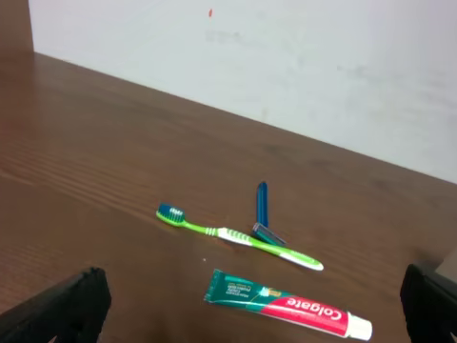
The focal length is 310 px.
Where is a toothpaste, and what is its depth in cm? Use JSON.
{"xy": [233, 292], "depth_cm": 26.8}
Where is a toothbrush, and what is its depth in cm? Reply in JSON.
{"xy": [170, 213], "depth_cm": 32.9}
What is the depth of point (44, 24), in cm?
60.4
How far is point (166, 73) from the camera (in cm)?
60.7
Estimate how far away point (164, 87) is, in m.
0.62
